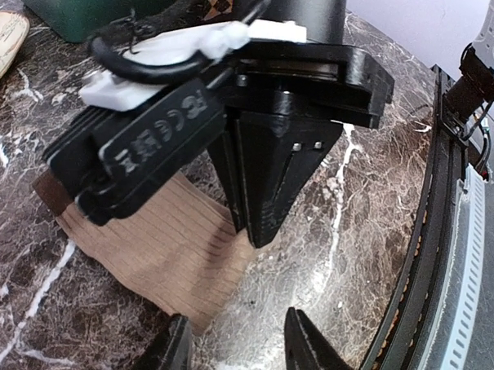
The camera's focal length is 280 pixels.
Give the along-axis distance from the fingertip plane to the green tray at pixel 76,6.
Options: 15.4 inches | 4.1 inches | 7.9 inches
7.9 inches
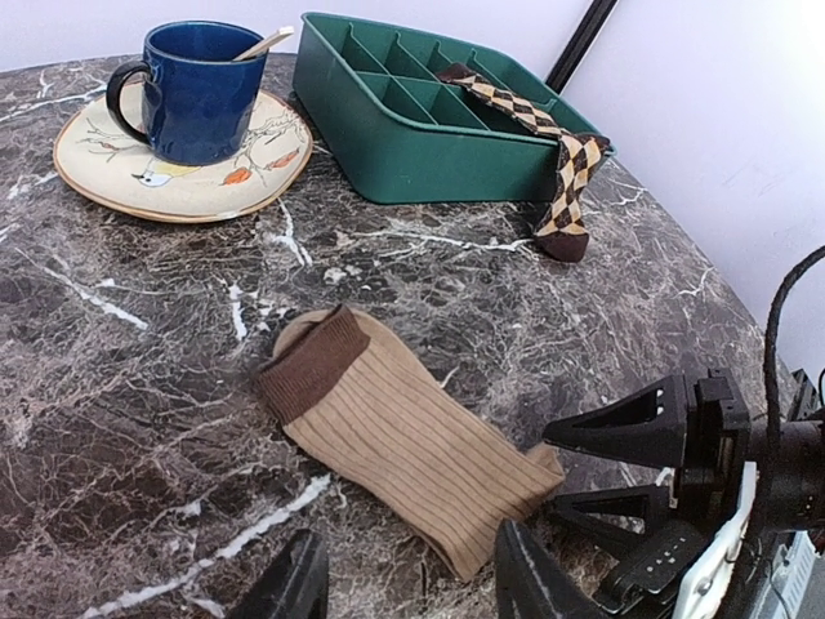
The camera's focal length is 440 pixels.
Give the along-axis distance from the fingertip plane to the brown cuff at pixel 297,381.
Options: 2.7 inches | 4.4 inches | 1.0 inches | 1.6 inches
4.4 inches
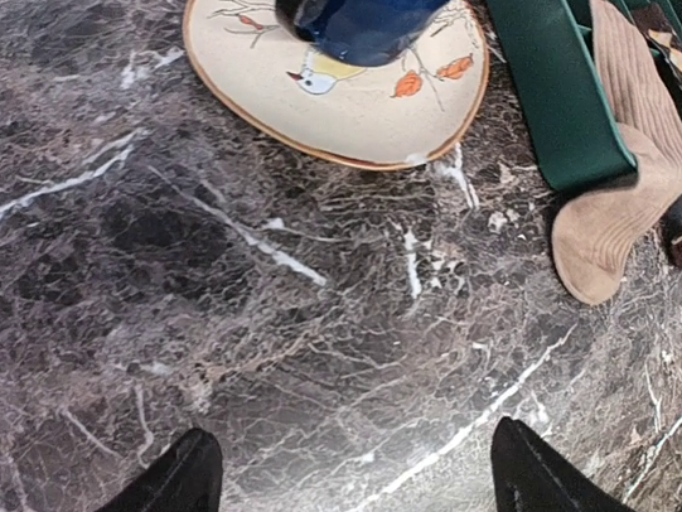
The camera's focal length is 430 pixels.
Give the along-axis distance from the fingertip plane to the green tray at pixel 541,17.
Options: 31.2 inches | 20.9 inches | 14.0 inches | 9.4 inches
9.4 inches
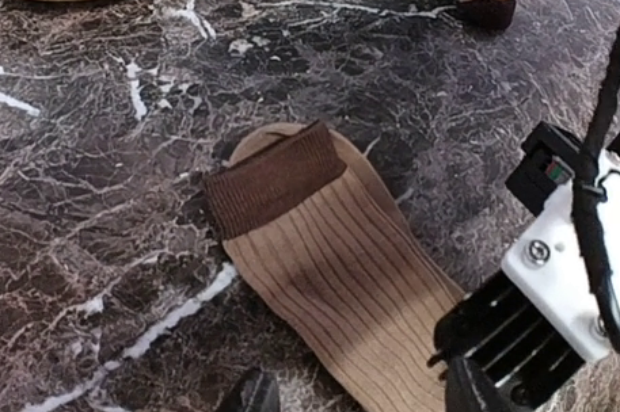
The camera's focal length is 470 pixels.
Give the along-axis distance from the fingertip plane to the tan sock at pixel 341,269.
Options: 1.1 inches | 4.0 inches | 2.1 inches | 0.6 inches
4.0 inches
